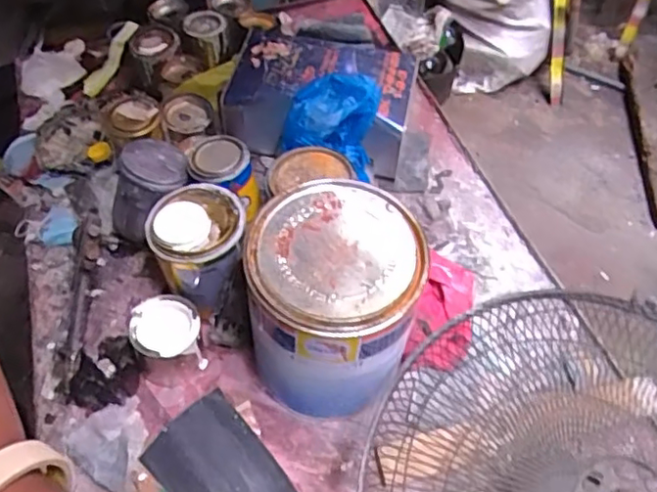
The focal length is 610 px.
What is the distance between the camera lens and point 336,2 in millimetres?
1084

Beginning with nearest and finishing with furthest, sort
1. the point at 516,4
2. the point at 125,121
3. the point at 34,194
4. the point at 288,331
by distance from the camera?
the point at 288,331 < the point at 125,121 < the point at 34,194 < the point at 516,4

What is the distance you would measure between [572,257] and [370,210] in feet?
4.428

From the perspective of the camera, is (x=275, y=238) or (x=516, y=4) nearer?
(x=275, y=238)

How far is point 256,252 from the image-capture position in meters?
0.536

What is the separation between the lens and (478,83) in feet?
6.575

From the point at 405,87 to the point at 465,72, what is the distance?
4.181ft

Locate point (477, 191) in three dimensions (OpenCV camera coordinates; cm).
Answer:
(21.1, -7.8, 85.5)

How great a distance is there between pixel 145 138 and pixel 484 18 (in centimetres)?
148.3

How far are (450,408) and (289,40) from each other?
1.768 ft

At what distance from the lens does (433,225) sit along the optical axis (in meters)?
0.815

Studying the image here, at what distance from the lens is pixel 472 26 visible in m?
1.891

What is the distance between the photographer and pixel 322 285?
52.2 centimetres

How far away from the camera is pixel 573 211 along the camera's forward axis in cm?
174.0

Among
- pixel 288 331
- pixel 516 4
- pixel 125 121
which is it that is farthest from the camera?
pixel 516 4

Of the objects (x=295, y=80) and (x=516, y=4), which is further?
(x=516, y=4)

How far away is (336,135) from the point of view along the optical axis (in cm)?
76.5

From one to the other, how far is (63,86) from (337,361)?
0.696 m

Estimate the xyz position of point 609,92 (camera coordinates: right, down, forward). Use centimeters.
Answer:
(96.6, -52.8, 203.9)

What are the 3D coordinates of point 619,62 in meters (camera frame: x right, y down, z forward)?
(1.028, -0.650, 2.087)

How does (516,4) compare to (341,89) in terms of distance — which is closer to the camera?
(341,89)

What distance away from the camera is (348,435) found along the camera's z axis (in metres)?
0.661

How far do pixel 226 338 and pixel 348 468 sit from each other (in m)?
0.184
